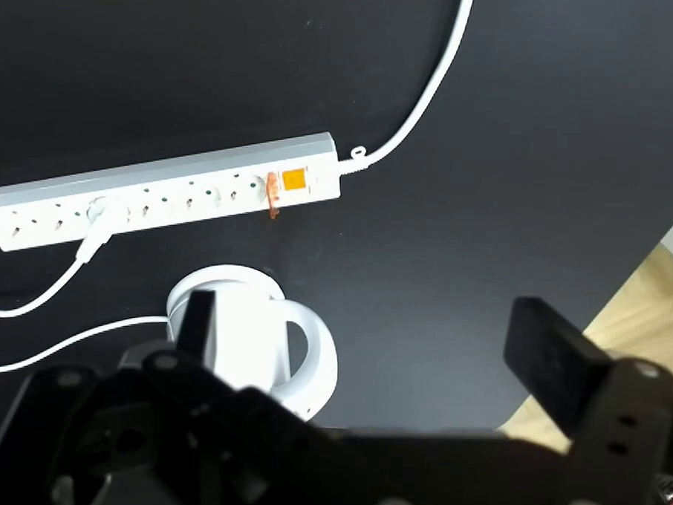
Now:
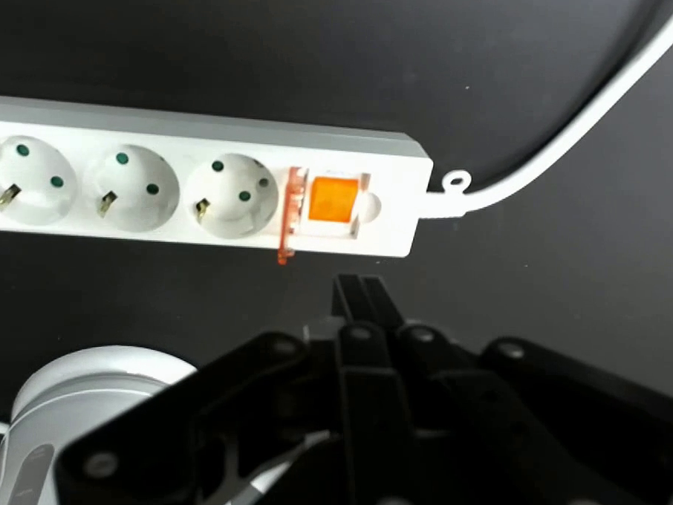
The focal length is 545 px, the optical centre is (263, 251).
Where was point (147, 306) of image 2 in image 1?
[221, 243]
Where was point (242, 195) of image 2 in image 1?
[251, 185]
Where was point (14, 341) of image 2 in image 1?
[160, 275]
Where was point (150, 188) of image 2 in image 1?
[207, 192]
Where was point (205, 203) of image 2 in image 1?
[234, 193]
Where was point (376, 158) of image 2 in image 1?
[308, 157]
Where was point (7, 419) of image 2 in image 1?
[166, 314]
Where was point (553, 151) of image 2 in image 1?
[410, 120]
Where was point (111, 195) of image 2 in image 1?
[190, 200]
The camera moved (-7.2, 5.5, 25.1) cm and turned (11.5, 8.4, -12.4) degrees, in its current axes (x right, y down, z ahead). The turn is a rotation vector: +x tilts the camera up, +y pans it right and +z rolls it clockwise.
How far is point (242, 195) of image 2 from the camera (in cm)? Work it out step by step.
Same point in image 1: (251, 185)
Lens distortion: small
Without the rotation = (251, 185) rotated by (-11.5, -8.4, 12.4) degrees = (174, 284)
Parallax in y = 284 - 195 = 89 px
Pixels from centre = 284 - 251 = 33 px
Depth = (focal length * move down - pixels from centre * move ahead) / parallax = (545 * 5.5 - 33 * 25.1) / 89 = (2997.5 - 828.3) / 89 = 2169.2 / 89 = 24.4 cm
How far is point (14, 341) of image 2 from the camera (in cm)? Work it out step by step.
Same point in image 1: (160, 275)
Lens distortion: small
Without the rotation = (160, 275) rotated by (-11.5, -8.4, 12.4) degrees = (55, 356)
Parallax in x = 55 - 14 = 41 px
Pixels from centre = 55 - 263 = -208 px
Depth = (focal length * move right - pixels from centre * move ahead) / parallax = (545 * (-7.2) - (-208) * 25.1) / 41 = (-3924 - (-5220.8)) / 41 = 1296.8 / 41 = 31.6 cm
